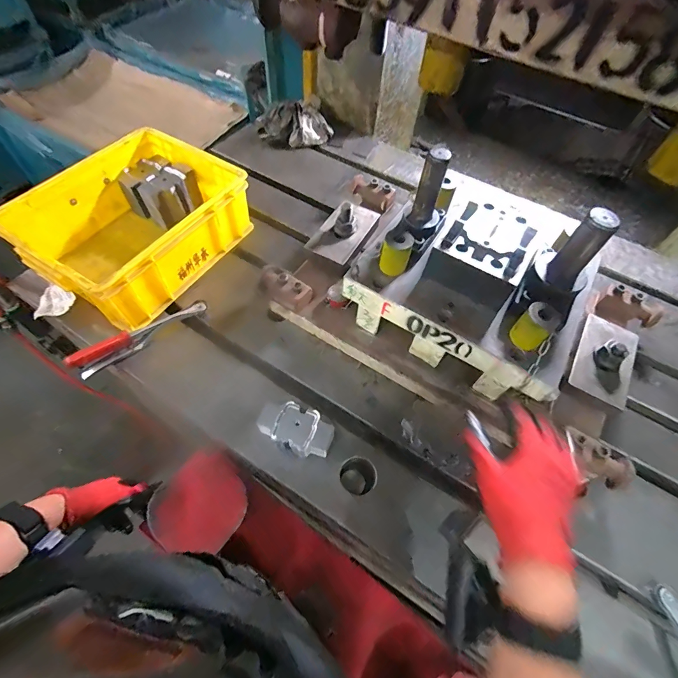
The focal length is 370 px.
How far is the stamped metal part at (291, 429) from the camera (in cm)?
52.9
